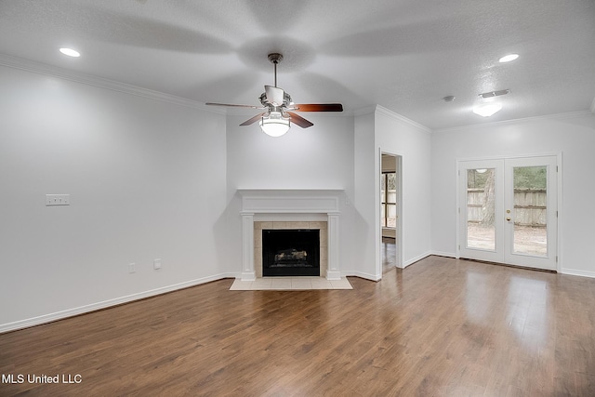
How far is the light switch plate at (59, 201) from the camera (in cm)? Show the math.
Edges: (45, 200), (69, 200)
Actual size ≈ 26.7 cm
Apparent size = 69 − 45 = 24 px
Focal length ≈ 290 px
Depth = focal length × actual size ÷ apparent size = 290 × 26.7 ÷ 24 = 322.6 cm
